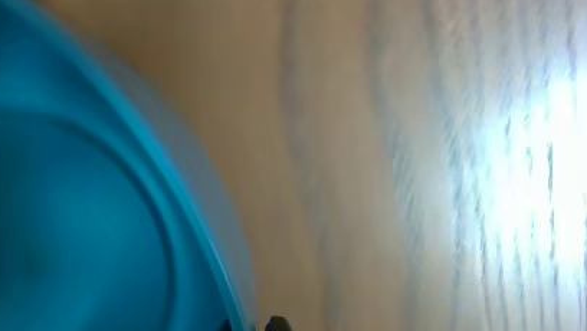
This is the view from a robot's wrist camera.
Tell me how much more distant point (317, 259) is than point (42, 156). Something like 2.2 cm.
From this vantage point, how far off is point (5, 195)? Depth: 13.2 cm.
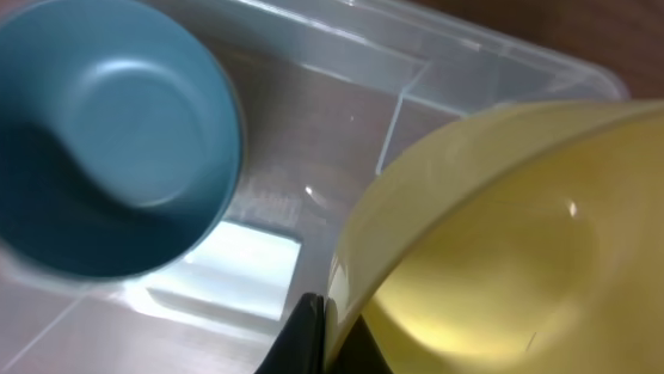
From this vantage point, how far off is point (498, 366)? Depth: 14.4 cm.
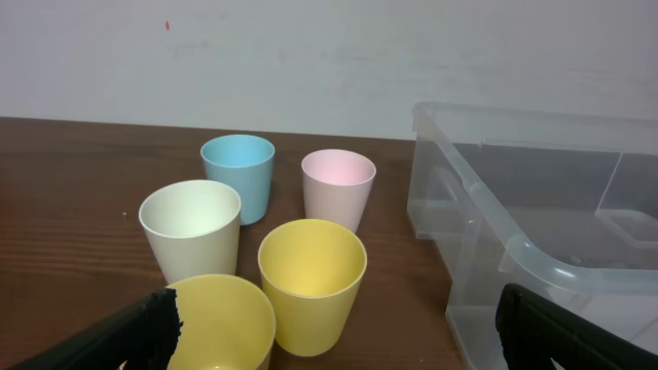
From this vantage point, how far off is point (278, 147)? Depth: 54.8 cm.
